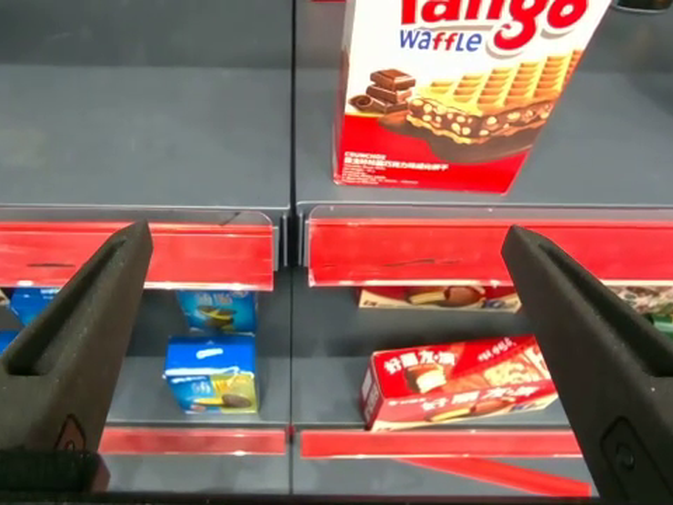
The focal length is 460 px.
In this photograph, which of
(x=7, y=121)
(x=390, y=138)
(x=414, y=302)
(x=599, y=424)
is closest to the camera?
(x=599, y=424)

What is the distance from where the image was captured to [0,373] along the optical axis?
0.231 ft

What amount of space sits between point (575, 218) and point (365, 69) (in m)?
0.15

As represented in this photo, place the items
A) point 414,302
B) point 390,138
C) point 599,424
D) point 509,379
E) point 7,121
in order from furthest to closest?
point 414,302
point 509,379
point 7,121
point 390,138
point 599,424

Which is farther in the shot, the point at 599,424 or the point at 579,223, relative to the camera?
the point at 579,223

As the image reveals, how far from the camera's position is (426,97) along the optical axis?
0.21 meters

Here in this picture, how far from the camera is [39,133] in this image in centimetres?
27.4

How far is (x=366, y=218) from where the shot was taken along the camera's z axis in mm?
251

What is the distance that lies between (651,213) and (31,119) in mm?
378

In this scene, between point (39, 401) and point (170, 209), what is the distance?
187mm

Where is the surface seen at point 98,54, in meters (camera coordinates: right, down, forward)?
(-0.179, -0.150, 0.329)

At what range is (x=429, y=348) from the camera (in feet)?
1.73

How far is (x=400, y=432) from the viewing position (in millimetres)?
563

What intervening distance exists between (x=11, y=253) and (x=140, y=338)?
0.38 meters

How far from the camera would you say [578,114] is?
31.2 centimetres

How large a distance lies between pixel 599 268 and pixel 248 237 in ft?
0.65

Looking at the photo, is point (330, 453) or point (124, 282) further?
point (330, 453)

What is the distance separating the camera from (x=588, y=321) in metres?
0.09

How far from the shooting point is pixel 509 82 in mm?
204

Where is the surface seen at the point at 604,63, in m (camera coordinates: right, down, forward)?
(0.196, -0.139, 0.351)

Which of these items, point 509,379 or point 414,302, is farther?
point 414,302

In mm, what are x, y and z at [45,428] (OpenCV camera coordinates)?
(-44, 27, 66)

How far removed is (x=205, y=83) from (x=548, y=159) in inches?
8.99
